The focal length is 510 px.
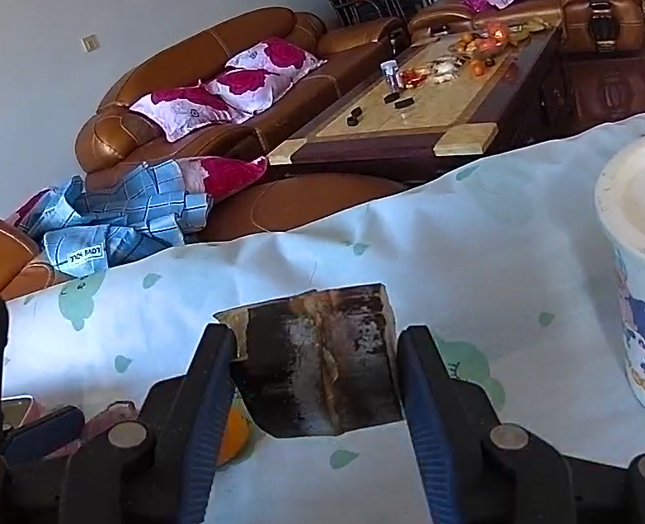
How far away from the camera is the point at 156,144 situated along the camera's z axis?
2296 mm

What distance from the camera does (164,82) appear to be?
2.59 metres

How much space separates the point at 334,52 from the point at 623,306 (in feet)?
10.96

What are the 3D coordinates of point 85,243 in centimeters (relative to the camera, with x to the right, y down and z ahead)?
(-56.0, -3.3, 111.0)

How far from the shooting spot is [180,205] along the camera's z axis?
1401 millimetres

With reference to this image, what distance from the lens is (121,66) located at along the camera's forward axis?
2684mm

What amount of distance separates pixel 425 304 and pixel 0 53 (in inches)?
108.18

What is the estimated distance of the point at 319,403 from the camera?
0.358 feet

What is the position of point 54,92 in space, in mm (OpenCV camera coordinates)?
(-1469, -898, 2384)

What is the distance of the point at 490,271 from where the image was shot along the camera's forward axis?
0.829 ft

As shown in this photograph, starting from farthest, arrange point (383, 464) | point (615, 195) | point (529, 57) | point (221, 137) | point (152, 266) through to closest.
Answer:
point (221, 137) > point (529, 57) > point (152, 266) > point (383, 464) > point (615, 195)

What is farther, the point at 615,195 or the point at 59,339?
the point at 59,339

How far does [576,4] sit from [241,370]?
10.368ft

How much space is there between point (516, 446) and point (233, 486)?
19.6 centimetres

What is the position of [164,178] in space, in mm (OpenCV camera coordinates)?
(-493, -254, 1515)

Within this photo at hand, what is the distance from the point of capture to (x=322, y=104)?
2582mm

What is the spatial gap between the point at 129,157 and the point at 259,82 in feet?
2.65

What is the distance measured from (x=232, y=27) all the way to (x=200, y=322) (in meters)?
3.20

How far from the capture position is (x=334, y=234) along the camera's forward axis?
0.968 feet

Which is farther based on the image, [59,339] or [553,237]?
[59,339]

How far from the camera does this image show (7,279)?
110.5 cm

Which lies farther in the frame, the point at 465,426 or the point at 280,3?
the point at 280,3

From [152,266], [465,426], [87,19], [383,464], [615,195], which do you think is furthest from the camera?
[87,19]
